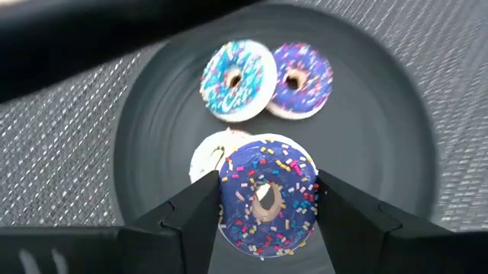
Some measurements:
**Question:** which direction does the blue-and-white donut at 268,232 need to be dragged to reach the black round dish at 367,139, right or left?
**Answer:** right

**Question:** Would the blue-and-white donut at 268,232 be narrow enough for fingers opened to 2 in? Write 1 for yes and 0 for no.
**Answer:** 1

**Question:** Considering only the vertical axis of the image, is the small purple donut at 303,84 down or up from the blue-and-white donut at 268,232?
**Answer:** up

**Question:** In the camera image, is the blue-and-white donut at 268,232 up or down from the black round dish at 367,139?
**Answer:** down

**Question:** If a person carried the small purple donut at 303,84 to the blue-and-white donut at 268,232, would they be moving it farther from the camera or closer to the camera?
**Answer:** closer

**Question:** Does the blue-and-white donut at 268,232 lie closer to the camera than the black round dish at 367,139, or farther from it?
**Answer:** closer

